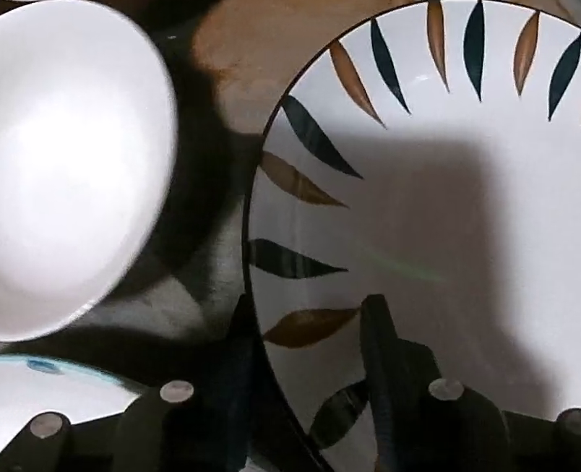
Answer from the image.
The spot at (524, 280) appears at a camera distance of 146 millimeters.
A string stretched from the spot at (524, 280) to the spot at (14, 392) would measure 180 millimeters.
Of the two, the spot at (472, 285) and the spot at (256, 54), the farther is the spot at (256, 54).
